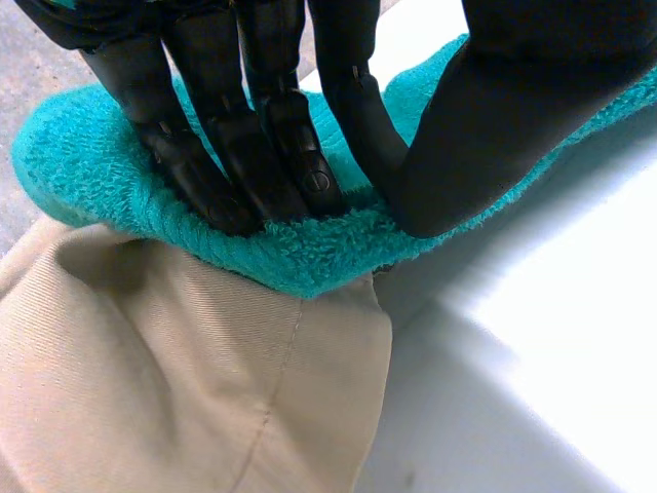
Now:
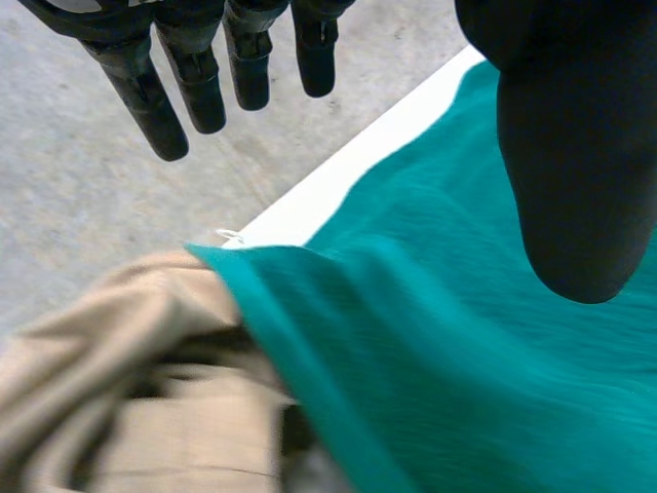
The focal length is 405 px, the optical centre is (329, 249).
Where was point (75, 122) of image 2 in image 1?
out of view
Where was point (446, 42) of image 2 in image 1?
out of view
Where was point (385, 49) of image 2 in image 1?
out of view
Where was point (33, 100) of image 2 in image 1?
out of view
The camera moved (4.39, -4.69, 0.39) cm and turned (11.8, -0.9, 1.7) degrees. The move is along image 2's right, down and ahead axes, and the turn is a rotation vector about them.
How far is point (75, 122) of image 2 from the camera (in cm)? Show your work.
Match in image 1: out of view, so can't triangulate
Estimated depth ≈ 56.0 cm
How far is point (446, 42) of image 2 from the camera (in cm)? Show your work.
Match in image 1: out of view, so can't triangulate
Estimated depth ≈ 84.3 cm
